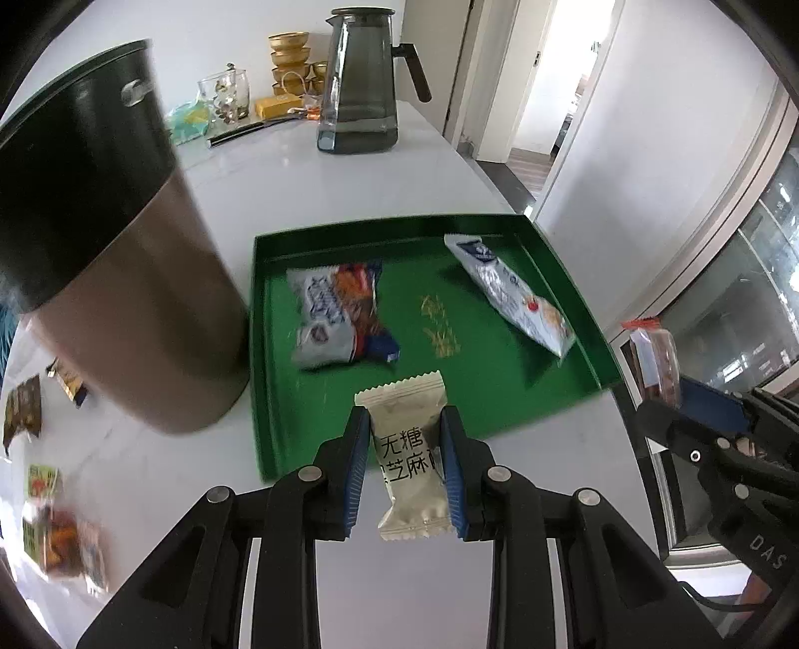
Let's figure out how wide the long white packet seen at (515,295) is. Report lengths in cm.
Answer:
3.8
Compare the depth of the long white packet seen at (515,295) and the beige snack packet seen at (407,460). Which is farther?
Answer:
long white packet
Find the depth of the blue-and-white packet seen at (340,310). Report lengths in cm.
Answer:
22.0
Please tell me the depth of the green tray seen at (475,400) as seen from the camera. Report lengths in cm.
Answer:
23.5
